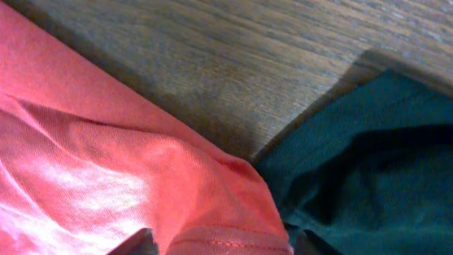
Please estimate how far the fabric at (374,173) lies ahead of the gripper tips along its pointing axis. Answer in mm. Tell me briefly.
Approx. 30 mm.
In the gripper's own coordinates, how far up or down is the fabric at (374,173) from its approach axis (mm)? Tell me briefly.
11 mm up in the wrist view.
From the wrist camera, does the fabric at (374,173) show up left or right of the gripper? Tell me briefly.
I'd say right.
